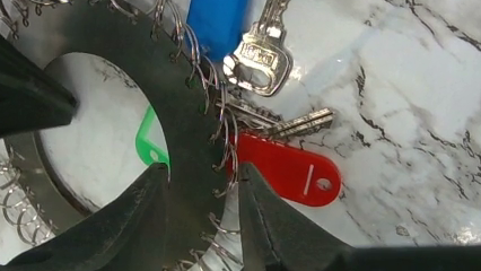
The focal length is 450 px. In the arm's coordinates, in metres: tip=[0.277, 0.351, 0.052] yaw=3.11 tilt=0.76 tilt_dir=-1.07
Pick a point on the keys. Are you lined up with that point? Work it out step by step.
Keys: pixel (262, 55)
Spot straight below the gripper: (228, 154)
Gap right in the picture ~ 0.009 m
Gap up in the picture ~ 0.036 m
Picture right, in the arm's axes = (cos(yaw), sin(yaw)) = (cos(3.11), sin(3.11)) = (-1.000, 0.032)
Picture up, in the arm's axes = (-sin(yaw), cos(yaw)) = (-0.032, -1.000)
Move = gap right * picture right + gap up * picture up = 0.009 * (-1.000, 0.032) + 0.036 * (-0.032, -1.000) = (-0.010, -0.036) m
New position = tip + move = (0.277, 0.351) + (-0.010, -0.036) = (0.267, 0.315) m
Length of the move = sqrt((-0.010)**2 + (-0.036)**2) = 0.037 m
Lined up (within 0.02 m)? 0.037 >= 0.02, so no
